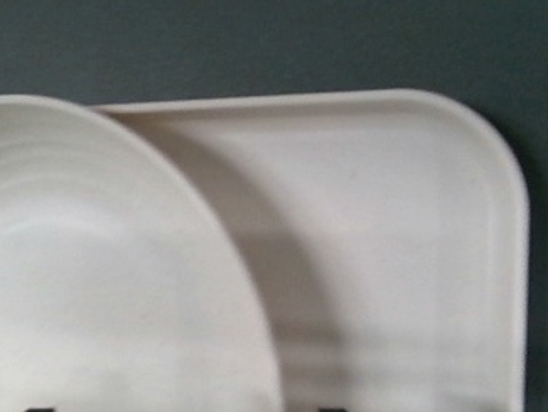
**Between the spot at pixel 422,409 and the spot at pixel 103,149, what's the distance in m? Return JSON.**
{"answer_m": 0.131}

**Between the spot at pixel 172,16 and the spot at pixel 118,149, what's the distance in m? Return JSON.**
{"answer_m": 0.050}

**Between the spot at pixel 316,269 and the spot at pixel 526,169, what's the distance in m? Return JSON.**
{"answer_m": 0.068}

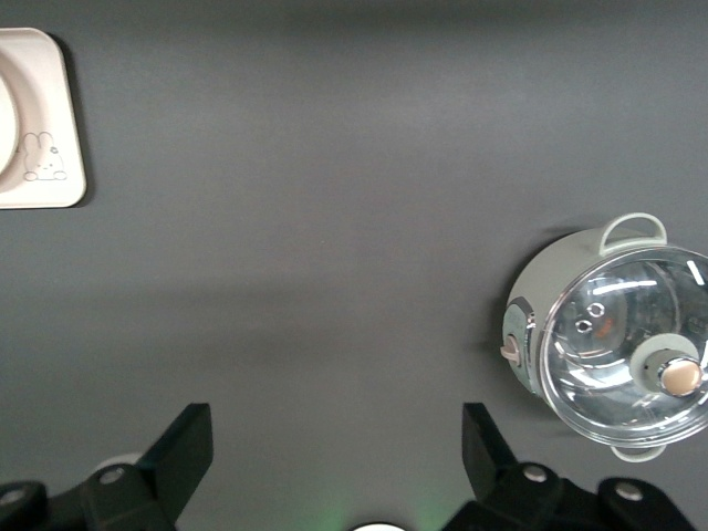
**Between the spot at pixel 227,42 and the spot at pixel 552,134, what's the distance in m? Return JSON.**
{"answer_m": 0.429}

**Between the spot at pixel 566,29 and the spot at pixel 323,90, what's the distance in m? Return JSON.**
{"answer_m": 0.307}

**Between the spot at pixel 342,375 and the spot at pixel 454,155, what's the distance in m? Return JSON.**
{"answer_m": 0.350}

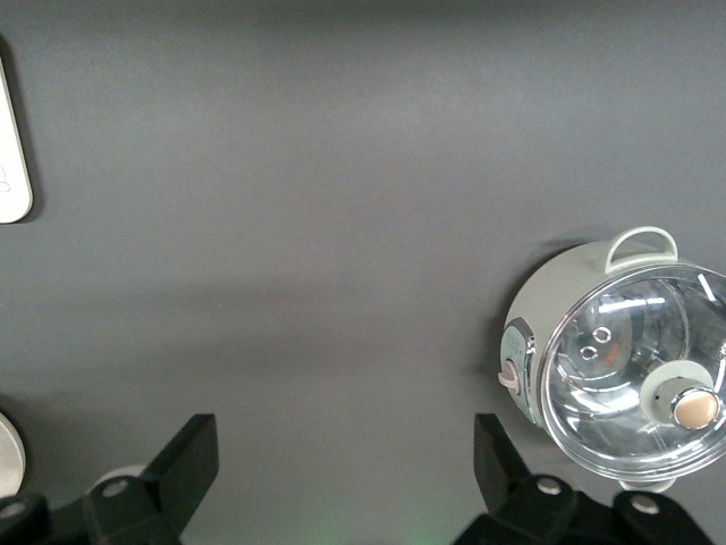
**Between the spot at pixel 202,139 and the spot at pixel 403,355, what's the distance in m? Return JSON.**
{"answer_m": 0.365}

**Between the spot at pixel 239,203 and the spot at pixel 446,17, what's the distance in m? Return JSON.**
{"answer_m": 0.316}

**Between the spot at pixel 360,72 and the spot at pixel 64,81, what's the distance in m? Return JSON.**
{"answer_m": 0.338}

